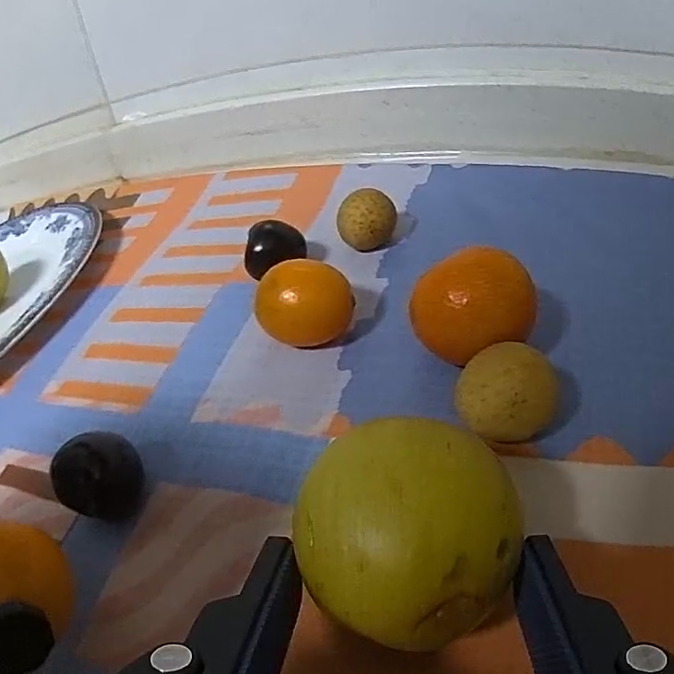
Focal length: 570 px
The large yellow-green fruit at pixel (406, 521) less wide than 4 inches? yes
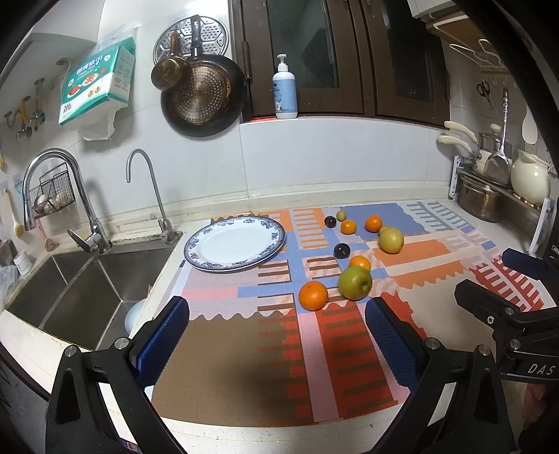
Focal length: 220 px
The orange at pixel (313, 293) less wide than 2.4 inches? yes
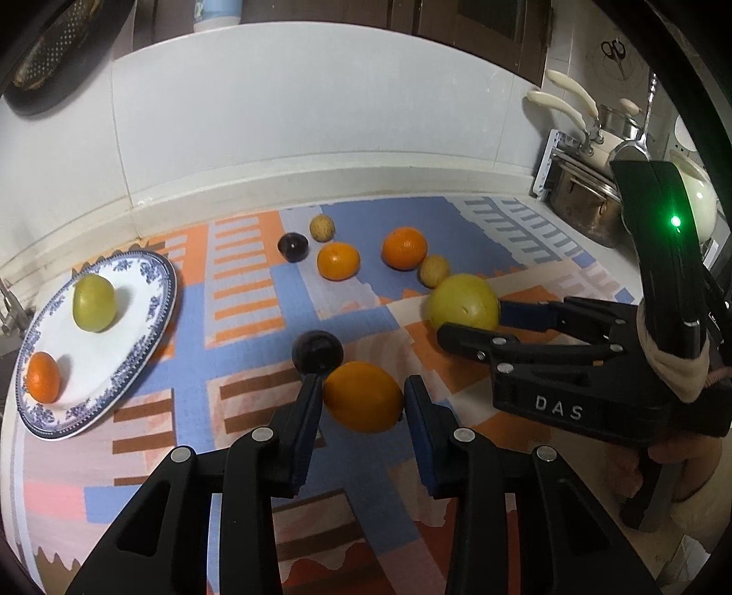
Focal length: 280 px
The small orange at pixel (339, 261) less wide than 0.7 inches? no
